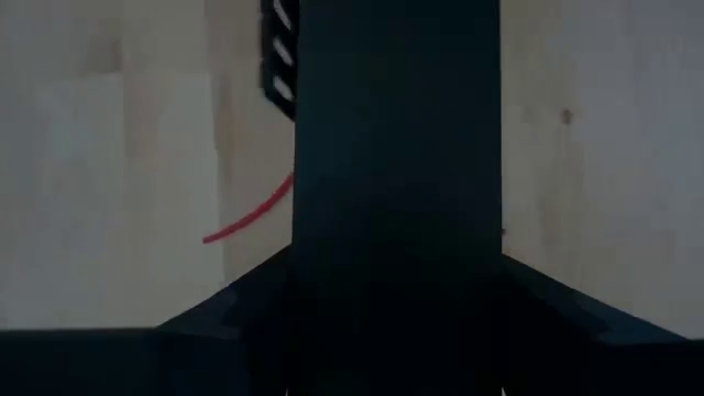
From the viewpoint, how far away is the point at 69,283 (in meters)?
0.168

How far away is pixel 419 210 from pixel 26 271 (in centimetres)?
19.9

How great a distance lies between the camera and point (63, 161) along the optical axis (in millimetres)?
176

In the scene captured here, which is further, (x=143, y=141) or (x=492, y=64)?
(x=143, y=141)

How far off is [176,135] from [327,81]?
0.115 meters

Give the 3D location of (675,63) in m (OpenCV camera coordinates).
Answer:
(0.132, -0.056, 0.146)

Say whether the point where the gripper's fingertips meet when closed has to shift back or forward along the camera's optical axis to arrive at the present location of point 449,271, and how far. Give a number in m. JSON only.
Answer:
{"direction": "back", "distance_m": 0.030}

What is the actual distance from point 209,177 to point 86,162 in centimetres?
6.6

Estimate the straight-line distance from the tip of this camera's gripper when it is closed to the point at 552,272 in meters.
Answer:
0.077

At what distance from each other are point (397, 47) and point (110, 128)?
0.519ft

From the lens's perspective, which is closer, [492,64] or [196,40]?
[492,64]

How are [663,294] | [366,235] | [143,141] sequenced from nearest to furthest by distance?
1. [366,235]
2. [663,294]
3. [143,141]

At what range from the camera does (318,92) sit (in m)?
0.085

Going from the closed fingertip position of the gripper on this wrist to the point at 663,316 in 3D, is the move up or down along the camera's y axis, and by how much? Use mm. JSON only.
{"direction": "down", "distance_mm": 26}

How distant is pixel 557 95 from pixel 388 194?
112mm

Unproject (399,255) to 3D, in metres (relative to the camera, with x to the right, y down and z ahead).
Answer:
(0.010, 0.012, 0.080)

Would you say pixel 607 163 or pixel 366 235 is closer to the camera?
pixel 366 235

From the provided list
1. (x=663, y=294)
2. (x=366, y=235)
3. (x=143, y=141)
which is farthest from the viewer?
(x=143, y=141)

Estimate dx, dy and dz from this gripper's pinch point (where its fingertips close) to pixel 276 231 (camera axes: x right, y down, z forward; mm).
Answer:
(-45, -4, 49)

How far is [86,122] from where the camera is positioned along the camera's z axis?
17.6 cm

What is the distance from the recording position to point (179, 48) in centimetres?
17.5

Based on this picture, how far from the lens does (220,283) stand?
159 mm

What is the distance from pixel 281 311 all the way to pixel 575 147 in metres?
0.136

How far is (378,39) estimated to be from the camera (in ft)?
0.280

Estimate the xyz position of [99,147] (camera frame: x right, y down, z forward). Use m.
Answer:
(-0.126, -0.026, 0.174)

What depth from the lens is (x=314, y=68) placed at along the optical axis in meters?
0.085

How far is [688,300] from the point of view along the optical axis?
0.135 m
